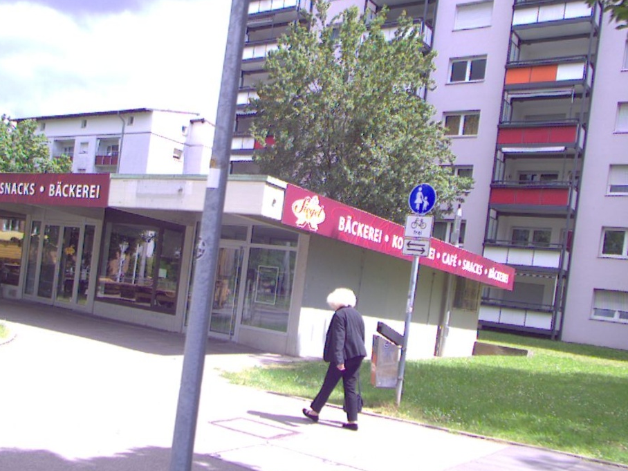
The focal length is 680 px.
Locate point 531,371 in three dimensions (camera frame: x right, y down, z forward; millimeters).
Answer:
(5401, 3278, 17239)

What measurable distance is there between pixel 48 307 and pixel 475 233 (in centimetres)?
2257

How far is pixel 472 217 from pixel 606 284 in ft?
23.4

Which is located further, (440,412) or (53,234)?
(53,234)

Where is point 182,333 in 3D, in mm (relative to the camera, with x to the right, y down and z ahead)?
(-3377, 2415, 17165)

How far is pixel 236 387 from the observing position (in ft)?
33.6

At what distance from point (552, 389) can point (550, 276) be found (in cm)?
1882

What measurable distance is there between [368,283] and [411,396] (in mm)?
7293

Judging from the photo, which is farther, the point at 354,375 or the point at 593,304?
the point at 593,304

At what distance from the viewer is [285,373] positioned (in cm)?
1158

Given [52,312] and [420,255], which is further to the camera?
[52,312]

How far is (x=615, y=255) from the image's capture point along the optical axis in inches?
1267

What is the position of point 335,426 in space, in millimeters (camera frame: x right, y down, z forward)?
(245, 2162, 7908)

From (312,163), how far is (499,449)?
23402 millimetres

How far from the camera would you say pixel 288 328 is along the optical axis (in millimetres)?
15346

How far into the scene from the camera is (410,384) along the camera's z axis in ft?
39.5

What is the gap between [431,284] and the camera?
20772mm

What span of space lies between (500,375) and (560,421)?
19.9ft

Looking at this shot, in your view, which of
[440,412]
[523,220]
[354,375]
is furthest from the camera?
[523,220]

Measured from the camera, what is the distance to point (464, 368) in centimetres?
1633

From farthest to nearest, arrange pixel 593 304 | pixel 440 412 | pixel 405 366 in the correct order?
pixel 593 304 → pixel 405 366 → pixel 440 412

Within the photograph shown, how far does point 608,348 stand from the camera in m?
30.2

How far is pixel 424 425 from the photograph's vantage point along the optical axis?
8587 mm
